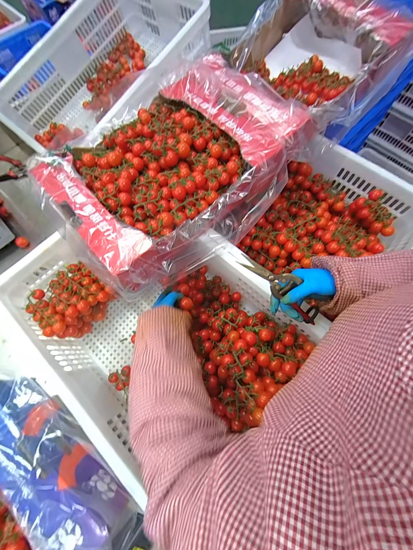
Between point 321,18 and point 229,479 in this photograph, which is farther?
point 321,18

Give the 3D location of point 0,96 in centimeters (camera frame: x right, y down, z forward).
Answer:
(-62.6, -54.3, 67.1)

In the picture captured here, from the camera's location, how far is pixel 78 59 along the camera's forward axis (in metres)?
0.769

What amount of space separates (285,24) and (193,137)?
17.91 inches

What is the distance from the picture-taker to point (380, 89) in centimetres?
49.9

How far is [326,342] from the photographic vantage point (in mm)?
266

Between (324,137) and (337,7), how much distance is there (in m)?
0.265

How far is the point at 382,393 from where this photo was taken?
0.525ft

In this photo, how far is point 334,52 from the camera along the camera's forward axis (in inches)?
22.75

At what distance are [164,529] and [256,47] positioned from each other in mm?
942

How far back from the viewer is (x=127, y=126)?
1.540ft

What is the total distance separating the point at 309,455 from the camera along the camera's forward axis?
17.4cm

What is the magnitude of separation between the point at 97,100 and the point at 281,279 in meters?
0.871

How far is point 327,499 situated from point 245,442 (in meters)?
0.104

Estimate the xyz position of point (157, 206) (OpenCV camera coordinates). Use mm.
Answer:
(-92, -129, 414)

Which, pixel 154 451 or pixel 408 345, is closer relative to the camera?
pixel 408 345

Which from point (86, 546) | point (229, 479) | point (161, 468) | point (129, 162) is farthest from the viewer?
point (129, 162)

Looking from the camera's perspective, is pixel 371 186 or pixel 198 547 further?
pixel 371 186

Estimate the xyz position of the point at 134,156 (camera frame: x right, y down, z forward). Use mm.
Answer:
(-147, -241, 450)

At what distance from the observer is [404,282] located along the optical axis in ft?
1.061

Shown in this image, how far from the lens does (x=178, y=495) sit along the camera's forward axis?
0.226m

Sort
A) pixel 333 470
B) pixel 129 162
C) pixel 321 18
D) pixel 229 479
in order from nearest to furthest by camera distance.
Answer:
pixel 333 470 < pixel 229 479 < pixel 129 162 < pixel 321 18

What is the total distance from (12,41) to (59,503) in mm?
2147
